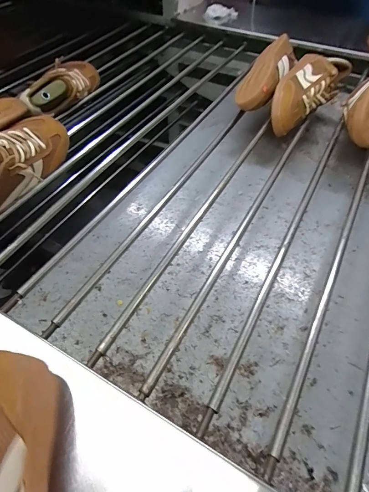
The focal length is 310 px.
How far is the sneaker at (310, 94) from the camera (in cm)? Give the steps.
Edge pixels: (274, 133), (347, 60)
Physical size across the view ≈ 20.3 cm
Apparent size = √((347 - 274)² + (133 - 60)²) = 103 px
Depth = focal length · physical size / apparent size = 310 · 20.3 / 103 = 61.1 cm
